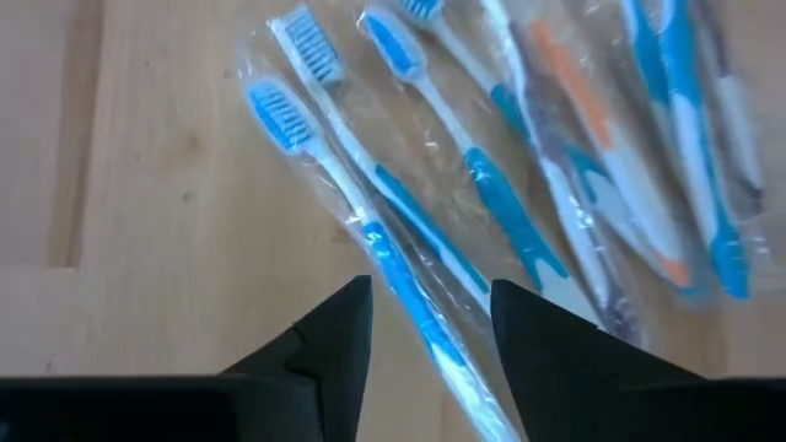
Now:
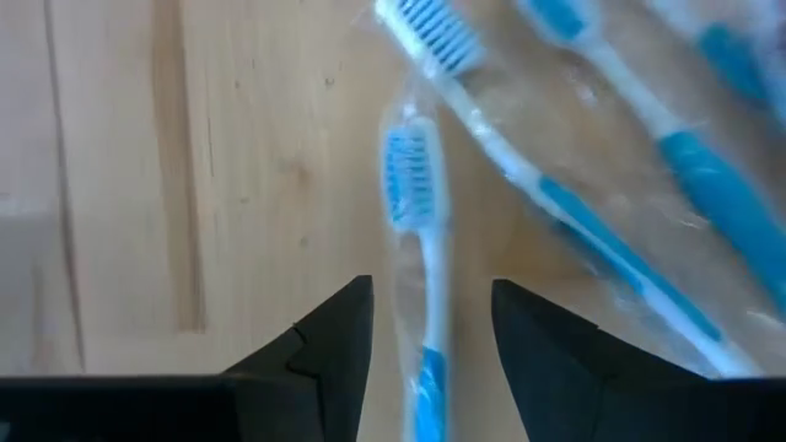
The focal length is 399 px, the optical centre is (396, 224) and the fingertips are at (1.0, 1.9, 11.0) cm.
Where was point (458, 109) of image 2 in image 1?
[323, 108]
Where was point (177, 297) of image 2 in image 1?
[54, 235]
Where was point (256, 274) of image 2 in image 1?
[137, 221]
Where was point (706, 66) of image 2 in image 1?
[496, 111]
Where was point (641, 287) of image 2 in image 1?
[439, 251]
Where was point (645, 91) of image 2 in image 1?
[454, 117]
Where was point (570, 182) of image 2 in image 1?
[397, 173]
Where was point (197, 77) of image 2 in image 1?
[111, 50]
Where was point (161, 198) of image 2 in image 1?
[58, 140]
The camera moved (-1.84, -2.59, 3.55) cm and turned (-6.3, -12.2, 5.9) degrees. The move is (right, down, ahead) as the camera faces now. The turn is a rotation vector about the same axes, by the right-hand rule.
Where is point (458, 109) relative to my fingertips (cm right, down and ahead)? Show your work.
In image 1: (323, 108)
Lens distortion: small
Without the rotation = (323, 108) rotated by (6.3, 12.2, -5.9) degrees = (394, 65)
Disparity in x = 394 - 458 = -64 px
Pixels from centre = 394 - 396 = -2 px
Depth = (focal length * move right - pixels from centre * move ahead) / disparity = (399 * (-1.84) - (-2) * 3.55) / (-64) = (-734.16 - (-7.1)) / (-64) = -727.06 / (-64) = 11.4 cm
Right of the camera = (x - centre x) * depth / focal length = (458 - 396) * 11.4 / 399 = 1.8 cm
Down from the camera = (y - centre y) * depth / focal length = (109 - 224) * 11.4 / 399 = -3.3 cm
From the fingertips = (right, down, depth) - fingertips = (1.8, -3.3, 11.4) - (1.0, 1.9, 11.0) = (0.8, -5.2, 0.4) cm
Is that point where the fingertips would close? no
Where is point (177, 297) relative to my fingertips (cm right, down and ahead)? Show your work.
In image 1: (54, 235)
Lens distortion: small
Without the rotation = (54, 235) rotated by (6.3, 12.2, -5.9) degrees = (181, 219)
Disparity in y = 219 - 297 = -78 px
Pixels from centre = 219 - 224 = -5 px
Depth = (focal length * move down - pixels from centre * move ahead) / disparity = (399 * (-2.59) - (-5) * 3.55) / (-78) = (-1033.41 - (-17.75)) / (-78) = -1015.66 / (-78) = 13.0 cm
Right of the camera = (x - centre x) * depth / focal length = (177 - 396) * 13.0 / 399 = -7.1 cm
Down from the camera = (y - centre y) * depth / focal length = (297 - 224) * 13.0 / 399 = 2.4 cm
From the fingertips = (right, down, depth) - fingertips = (-7.1, 2.4, 13.0) - (1.0, 1.9, 11.0) = (-8.1, 0.5, 2.0) cm
Is that point where the fingertips would close? no
